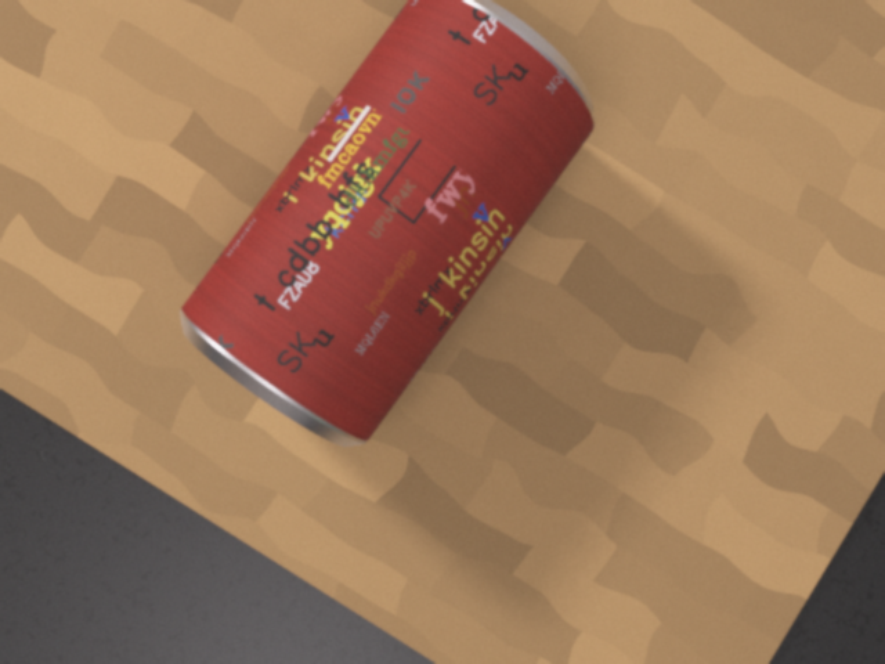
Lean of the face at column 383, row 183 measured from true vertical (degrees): 87
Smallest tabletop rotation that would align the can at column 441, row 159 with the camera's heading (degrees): 33
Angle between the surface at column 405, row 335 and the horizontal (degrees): 49
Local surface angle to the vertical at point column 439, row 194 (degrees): 71
